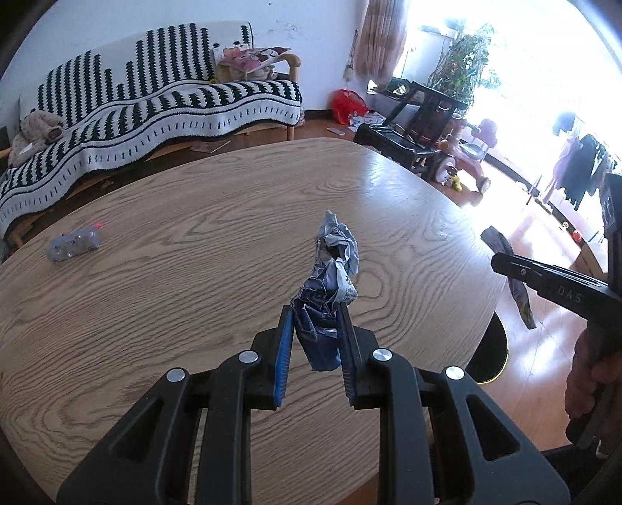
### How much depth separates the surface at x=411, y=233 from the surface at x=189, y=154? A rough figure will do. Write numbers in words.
one hundred two centimetres

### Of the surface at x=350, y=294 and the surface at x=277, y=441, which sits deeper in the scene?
the surface at x=277, y=441

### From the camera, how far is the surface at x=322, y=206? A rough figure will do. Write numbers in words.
thirty-six centimetres

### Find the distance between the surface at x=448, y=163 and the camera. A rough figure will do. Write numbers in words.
one hundred forty centimetres

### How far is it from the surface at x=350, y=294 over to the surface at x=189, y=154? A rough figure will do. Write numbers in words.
one hundred sixty-five centimetres

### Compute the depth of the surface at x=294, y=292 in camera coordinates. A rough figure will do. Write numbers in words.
twenty-five centimetres

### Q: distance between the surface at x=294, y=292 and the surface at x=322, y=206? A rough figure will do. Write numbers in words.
sixteen centimetres

